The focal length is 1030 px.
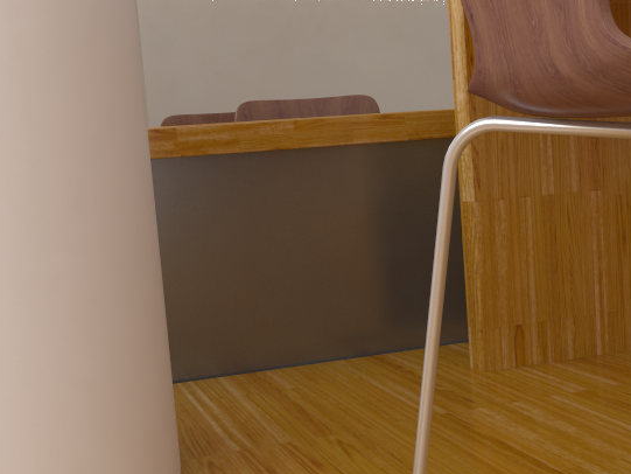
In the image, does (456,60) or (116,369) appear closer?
(116,369)

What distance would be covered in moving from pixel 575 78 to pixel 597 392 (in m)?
0.80

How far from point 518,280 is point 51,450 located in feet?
2.71

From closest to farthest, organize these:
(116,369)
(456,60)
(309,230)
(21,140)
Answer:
(21,140) → (116,369) → (456,60) → (309,230)

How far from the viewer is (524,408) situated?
4.40ft

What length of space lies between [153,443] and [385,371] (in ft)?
2.00

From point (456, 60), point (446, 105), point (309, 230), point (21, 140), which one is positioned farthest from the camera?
point (446, 105)

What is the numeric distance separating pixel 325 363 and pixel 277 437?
44cm

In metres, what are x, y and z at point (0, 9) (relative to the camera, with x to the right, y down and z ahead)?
(-0.28, -0.20, 0.95)

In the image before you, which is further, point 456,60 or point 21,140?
point 456,60

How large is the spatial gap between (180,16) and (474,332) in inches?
449

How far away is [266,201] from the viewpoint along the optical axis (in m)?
1.72

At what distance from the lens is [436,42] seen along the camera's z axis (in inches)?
529

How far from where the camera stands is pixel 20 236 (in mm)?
966

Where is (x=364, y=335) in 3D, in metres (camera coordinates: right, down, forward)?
(0.08, 0.17, 1.78)

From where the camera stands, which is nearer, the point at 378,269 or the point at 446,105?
the point at 378,269

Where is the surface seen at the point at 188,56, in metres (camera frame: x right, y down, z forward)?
(-1.51, -2.15, 12.56)

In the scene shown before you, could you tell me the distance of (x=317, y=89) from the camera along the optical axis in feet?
42.7

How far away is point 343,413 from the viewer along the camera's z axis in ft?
4.56

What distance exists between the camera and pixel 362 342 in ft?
5.83

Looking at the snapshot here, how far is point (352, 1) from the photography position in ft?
43.0

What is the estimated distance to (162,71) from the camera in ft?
40.9

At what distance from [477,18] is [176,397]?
95cm
